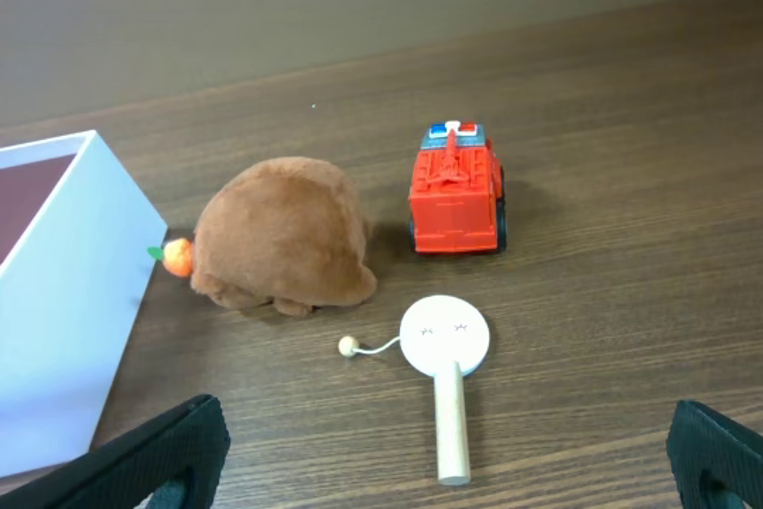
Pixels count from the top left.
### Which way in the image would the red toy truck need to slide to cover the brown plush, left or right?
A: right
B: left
B

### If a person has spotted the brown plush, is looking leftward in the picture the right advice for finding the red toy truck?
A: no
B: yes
A

